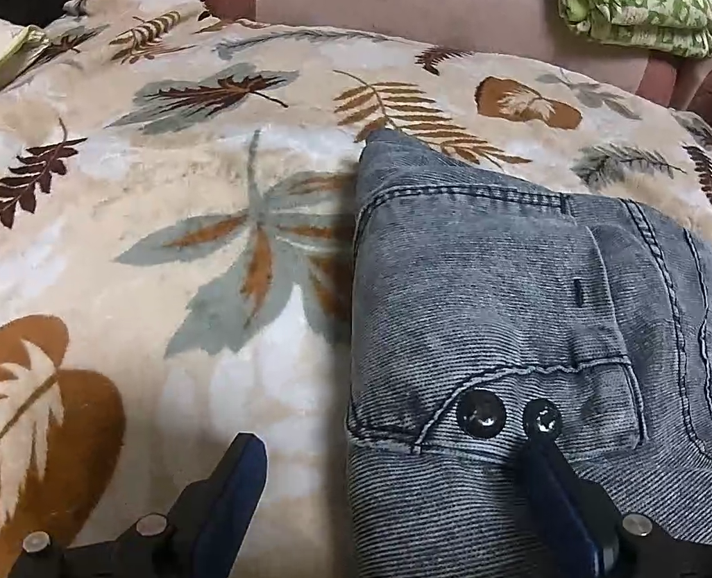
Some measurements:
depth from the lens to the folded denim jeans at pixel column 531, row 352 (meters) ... 0.121
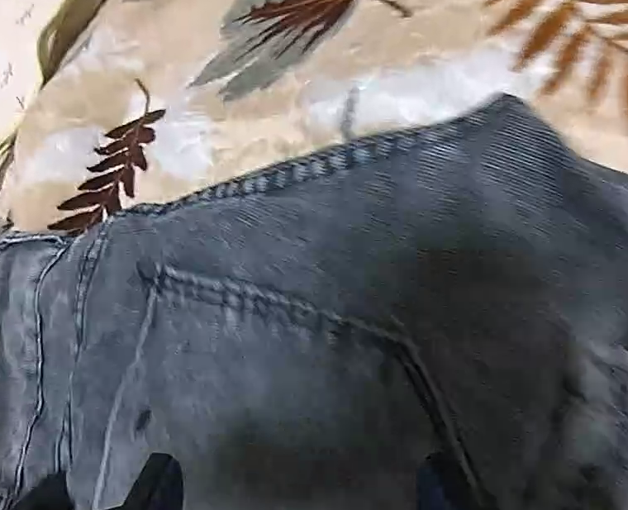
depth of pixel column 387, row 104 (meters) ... 0.202
